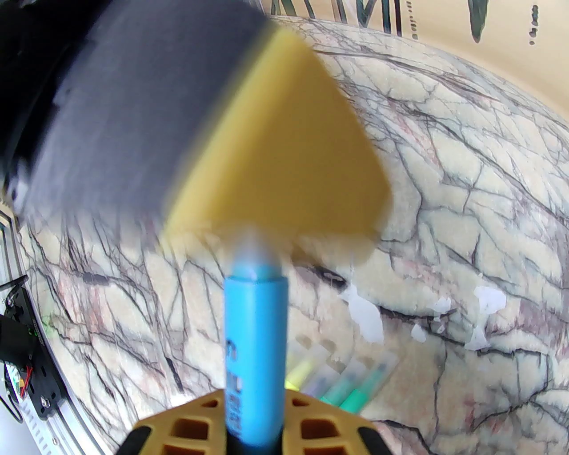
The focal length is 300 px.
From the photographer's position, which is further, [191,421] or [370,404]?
[370,404]

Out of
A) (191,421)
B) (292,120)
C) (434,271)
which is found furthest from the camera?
(434,271)

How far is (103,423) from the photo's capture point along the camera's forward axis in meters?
0.214

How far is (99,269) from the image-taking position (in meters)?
0.306

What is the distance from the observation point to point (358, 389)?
0.584 ft

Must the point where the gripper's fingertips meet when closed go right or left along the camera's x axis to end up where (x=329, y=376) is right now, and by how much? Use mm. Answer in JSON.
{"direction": "right", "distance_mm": 50}

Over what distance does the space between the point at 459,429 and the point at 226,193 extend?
24.4 cm

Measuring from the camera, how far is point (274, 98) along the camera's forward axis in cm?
3.5

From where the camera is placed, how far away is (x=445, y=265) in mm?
208

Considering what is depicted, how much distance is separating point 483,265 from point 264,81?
0.841 feet

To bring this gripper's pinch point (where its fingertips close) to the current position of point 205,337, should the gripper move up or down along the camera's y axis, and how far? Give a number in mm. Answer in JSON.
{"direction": "down", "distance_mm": 41}

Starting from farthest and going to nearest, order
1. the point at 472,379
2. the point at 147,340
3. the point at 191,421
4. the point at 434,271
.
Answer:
the point at 147,340, the point at 434,271, the point at 472,379, the point at 191,421

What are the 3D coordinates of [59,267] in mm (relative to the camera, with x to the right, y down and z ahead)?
(-261, 49, 329)

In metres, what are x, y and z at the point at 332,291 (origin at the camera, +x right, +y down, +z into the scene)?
(0.060, 0.048, 0.228)

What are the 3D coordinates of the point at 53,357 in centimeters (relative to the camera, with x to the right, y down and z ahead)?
(-24.1, 15.1, 26.5)

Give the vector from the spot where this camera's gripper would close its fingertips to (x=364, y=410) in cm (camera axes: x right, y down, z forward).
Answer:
(7.6, 8.2, 8.5)

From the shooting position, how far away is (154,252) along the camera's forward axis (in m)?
0.295

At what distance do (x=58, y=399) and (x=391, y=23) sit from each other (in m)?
0.758

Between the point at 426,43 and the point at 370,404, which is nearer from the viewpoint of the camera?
the point at 370,404

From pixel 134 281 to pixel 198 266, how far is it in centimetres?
7.5

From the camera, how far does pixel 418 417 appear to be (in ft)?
0.519

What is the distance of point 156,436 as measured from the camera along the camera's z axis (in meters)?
0.055

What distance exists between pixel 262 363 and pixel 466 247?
0.229 metres

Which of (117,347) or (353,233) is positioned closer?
(353,233)

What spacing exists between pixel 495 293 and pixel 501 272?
0.021m

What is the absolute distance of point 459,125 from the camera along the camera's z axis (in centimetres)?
26.8

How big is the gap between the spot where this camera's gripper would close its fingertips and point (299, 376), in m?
0.120
